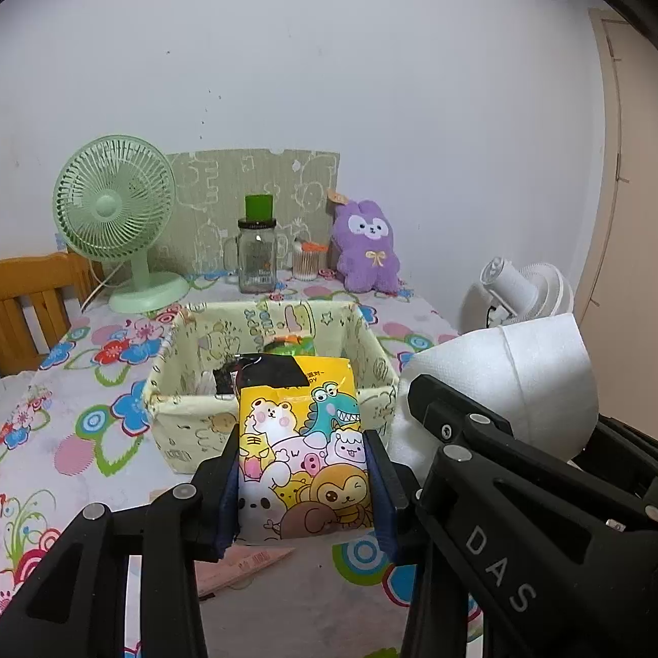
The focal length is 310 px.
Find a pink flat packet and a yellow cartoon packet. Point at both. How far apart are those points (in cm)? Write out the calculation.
Pink flat packet: pixel (244, 564), depth ≈ 18.6 cm
Yellow cartoon packet: pixel (302, 445), depth ≈ 9.9 cm
Difference across the image ≈ 13.0 cm
Depth difference = 18.6 − 9.9 = 8.7 cm
Distance = √(difference across the image² + depth difference²) = √(13.0² + 8.7²) = 15.6 cm
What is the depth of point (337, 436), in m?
0.104
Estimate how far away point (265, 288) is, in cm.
57.8
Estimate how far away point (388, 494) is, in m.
0.073
